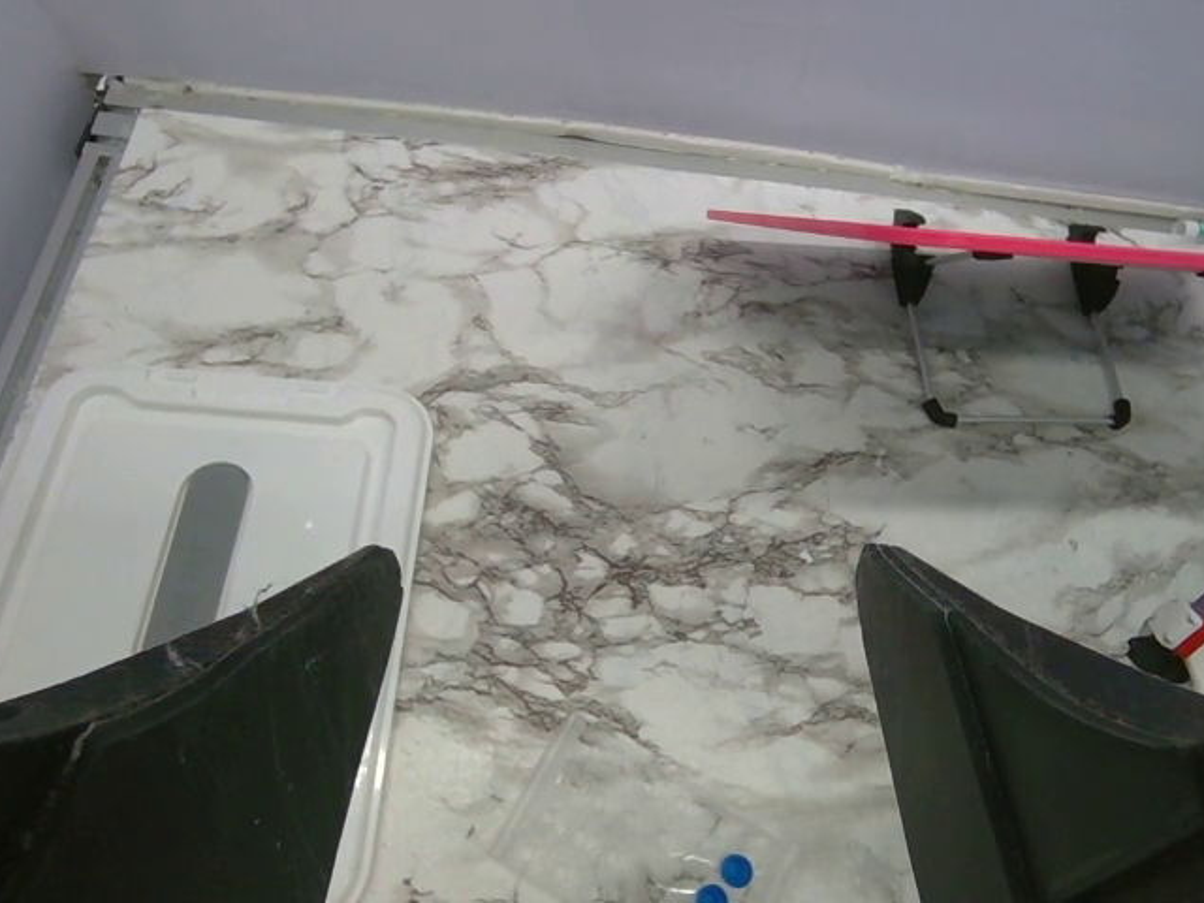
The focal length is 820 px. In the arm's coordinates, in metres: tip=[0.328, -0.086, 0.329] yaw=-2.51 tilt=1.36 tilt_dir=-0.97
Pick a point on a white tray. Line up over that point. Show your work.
White tray: pixel (300, 473)
Going straight down, the gripper lands at: (551, 776)
Gap right in the picture ≈ -0.151 m
Gap up in the picture ≈ 0.155 m
Picture right, in the arm's axes = (cos(yaw), sin(yaw)) = (cos(-2.51), sin(-2.51)) = (-0.807, -0.590)
Picture up, in the arm's axes = (-sin(yaw), cos(yaw)) = (0.590, -0.807)
Move = gap right × picture right + gap up × picture up = -0.151 × (-0.807, -0.590) + 0.155 × (0.590, -0.807) = (0.213, -0.036) m
Target = tip + move = (0.328, -0.086) + (0.213, -0.036) = (0.541, -0.122) m
Length of the move = √(0.213² + (-0.036)²) = 0.216 m
Already lined up (within 0.02 m)? 0.216 ≥ 0.02, so no
